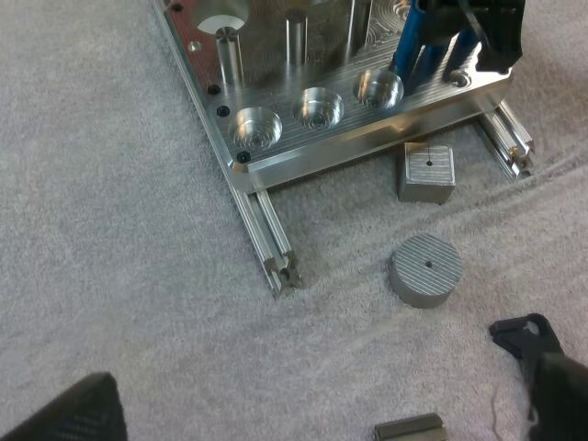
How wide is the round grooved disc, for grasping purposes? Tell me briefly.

Around 4.7 cm, I'd say.

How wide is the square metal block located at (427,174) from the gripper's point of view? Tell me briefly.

The square metal block located at (427,174): about 4.2 cm.

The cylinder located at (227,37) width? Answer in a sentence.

It's about 1.6 cm across.

